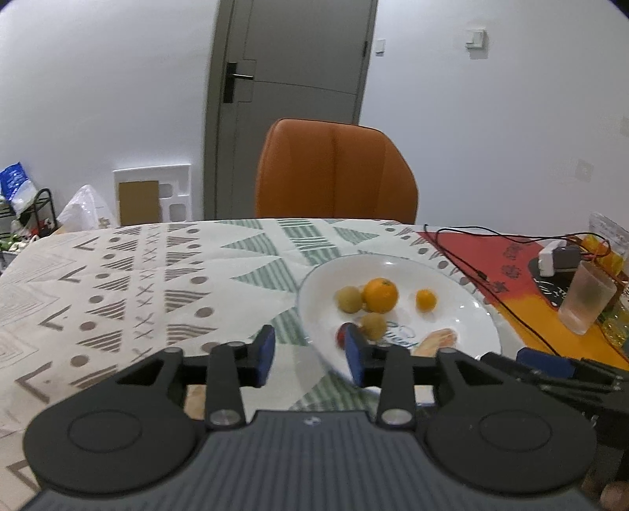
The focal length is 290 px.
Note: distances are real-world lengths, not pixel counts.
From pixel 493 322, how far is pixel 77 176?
1.863 meters

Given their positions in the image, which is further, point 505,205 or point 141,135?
point 141,135

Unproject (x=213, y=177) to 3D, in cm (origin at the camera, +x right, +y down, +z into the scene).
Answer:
(-54.6, -47.0, 151.6)

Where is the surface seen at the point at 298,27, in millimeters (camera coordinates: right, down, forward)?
(-68, -1264, 1200)

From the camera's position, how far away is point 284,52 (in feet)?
4.147

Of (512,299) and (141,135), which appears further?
(141,135)

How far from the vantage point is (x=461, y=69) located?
0.825m

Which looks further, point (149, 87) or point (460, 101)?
point (149, 87)

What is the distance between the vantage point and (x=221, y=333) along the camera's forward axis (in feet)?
0.822

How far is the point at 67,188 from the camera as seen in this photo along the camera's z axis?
1203mm

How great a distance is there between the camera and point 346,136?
746 mm

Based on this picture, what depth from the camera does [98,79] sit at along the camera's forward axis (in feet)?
3.236

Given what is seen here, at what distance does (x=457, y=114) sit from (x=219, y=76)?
1.152 metres

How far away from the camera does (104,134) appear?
3.815 feet

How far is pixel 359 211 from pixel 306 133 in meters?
0.260

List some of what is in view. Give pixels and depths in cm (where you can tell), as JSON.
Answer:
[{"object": "frosted cup", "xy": [586, 297]}, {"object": "white plate", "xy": [464, 311], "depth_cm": 29.0}, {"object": "orange chair", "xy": [334, 173], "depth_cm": 75.6}]

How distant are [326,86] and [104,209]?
1383 millimetres

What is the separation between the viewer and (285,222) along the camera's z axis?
0.477 metres
